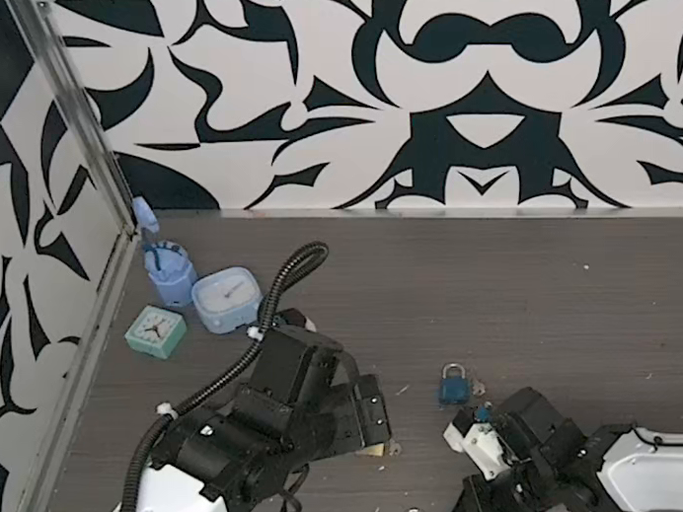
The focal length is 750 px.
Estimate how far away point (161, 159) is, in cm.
122.1
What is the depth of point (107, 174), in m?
1.186
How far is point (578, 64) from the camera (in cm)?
108.1
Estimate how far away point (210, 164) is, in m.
1.203
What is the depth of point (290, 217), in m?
1.263
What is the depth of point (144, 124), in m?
1.144
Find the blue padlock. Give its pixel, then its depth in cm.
(453, 391), 101.7 cm
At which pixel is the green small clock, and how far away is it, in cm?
(155, 330), 105.7 cm
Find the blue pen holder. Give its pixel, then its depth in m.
(172, 270), 1.061 m
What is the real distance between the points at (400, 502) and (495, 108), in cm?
59.8
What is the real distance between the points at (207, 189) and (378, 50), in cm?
39.6
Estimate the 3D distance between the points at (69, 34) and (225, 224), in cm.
37.6
